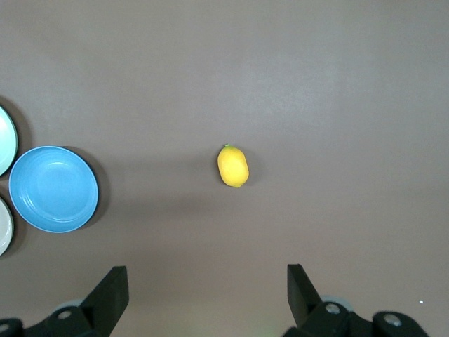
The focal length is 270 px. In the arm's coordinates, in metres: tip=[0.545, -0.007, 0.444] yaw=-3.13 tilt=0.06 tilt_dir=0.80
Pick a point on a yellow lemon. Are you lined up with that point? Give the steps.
Yellow lemon: at (233, 166)
Going straight down, the gripper lands at: (226, 168)
Error right in the image: about 0.013 m
Error up in the image: about 0.005 m
Image right, in the arm's axes = (cos(yaw), sin(yaw)) = (cos(-3.13), sin(-3.13)) = (-1.000, -0.012)
Image up, in the arm's axes = (-sin(yaw), cos(yaw)) = (0.012, -1.000)
Move = error right * image right + error up * image up = 0.013 * (-1.000, -0.012) + 0.005 * (0.012, -1.000) = (-0.013, -0.005) m
Goal = tip + move = (0.545, -0.007) + (-0.013, -0.005) = (0.532, -0.012) m
Length of the move = sqrt((-0.013)^2 + (-0.005)^2) = 0.014 m
Lined up (within 0.02 m)? 0.014 < 0.02, so yes
